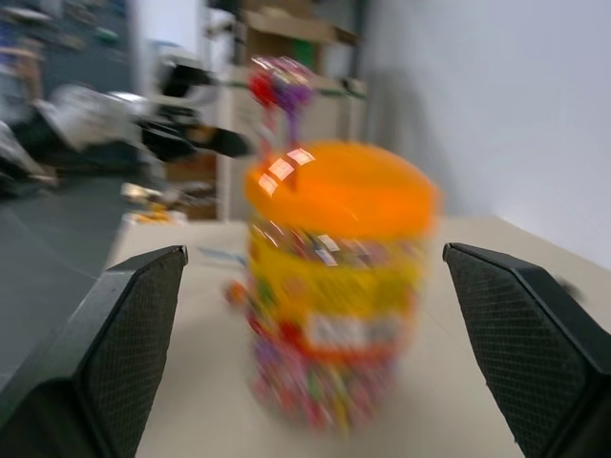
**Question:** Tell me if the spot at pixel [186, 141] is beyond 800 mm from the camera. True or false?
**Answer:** false

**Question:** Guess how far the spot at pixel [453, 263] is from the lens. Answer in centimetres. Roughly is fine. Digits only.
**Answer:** 10

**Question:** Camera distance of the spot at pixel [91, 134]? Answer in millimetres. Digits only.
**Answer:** 396

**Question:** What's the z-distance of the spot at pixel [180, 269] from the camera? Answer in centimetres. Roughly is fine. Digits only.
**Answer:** 10

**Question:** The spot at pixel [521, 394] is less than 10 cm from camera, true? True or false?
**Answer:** true

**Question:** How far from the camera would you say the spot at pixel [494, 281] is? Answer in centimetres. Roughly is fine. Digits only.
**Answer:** 8

